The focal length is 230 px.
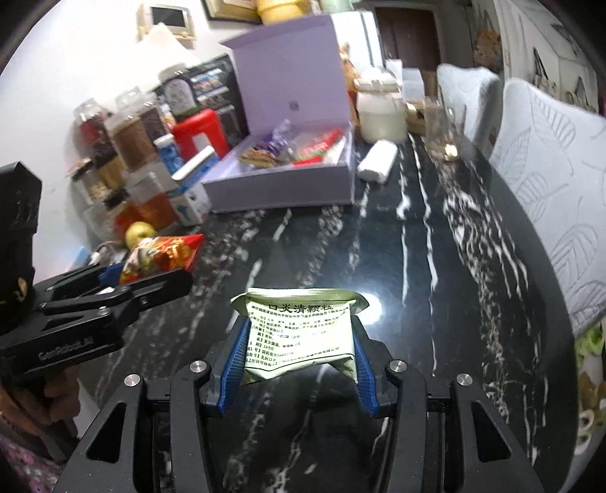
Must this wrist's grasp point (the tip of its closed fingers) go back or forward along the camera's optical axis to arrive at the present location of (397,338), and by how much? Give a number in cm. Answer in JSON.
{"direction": "forward", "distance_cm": 3.6}

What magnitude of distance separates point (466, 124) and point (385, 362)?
70.8cm

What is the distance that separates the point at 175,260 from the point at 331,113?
41.5 cm

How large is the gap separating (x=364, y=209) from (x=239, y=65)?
1.356 feet

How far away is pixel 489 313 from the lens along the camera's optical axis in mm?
153

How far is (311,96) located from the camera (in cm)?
38.3

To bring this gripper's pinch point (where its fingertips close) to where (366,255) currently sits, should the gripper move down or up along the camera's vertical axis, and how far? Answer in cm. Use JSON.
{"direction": "up", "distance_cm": 4.0}

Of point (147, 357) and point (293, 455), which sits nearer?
point (293, 455)

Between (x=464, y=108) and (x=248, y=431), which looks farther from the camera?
(x=464, y=108)

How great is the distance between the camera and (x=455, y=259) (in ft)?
0.658

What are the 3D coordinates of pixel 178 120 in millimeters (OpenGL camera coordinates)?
(-221, 254, -335)

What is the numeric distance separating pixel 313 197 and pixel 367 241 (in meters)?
0.102

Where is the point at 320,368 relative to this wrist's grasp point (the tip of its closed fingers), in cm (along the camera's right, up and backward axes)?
(1.6, -4.7, -3.5)

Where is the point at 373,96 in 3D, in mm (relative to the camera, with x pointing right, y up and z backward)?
(137, 298, -337)

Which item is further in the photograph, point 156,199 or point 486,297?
point 156,199

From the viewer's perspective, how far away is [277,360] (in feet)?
0.304

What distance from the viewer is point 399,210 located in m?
0.270

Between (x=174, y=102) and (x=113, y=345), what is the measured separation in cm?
41.6

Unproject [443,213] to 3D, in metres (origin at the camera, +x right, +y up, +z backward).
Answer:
(0.183, 0.057, -0.250)

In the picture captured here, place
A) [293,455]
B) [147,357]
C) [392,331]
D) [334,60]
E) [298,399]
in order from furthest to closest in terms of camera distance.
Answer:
[334,60] > [147,357] > [392,331] > [298,399] > [293,455]

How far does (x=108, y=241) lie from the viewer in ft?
1.131

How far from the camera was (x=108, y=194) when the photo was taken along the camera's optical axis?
1.062ft

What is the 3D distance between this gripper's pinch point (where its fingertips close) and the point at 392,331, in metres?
0.089

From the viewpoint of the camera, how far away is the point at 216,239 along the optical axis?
1.009 feet

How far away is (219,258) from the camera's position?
0.278 meters

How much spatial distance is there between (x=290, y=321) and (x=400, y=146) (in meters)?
0.453

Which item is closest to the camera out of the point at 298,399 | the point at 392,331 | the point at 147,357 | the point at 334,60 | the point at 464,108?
the point at 298,399
